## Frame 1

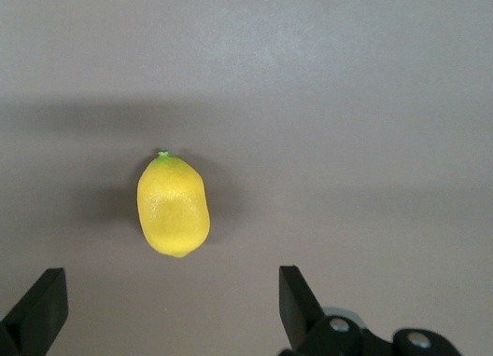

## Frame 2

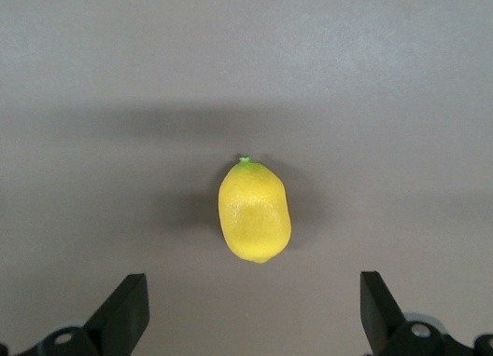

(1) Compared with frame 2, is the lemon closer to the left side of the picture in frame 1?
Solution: yes
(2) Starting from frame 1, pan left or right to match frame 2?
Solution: left
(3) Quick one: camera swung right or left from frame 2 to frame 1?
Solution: right
